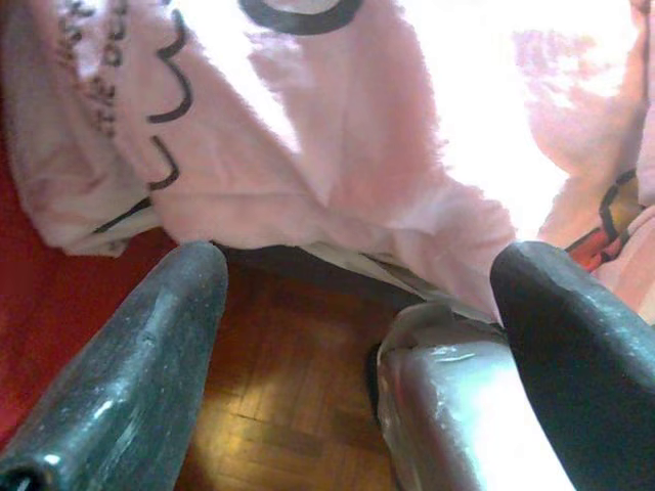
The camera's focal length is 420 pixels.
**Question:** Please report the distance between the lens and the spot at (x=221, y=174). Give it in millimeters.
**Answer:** 245mm.

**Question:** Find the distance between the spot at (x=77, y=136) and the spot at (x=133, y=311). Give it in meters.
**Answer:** 0.274m.

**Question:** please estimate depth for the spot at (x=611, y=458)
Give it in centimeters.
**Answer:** 6.4cm.

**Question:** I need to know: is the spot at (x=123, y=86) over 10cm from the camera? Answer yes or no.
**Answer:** Yes.

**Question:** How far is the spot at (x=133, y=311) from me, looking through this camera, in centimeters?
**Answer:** 6.8cm.

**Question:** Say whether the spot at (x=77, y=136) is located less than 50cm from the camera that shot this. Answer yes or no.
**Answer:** Yes.

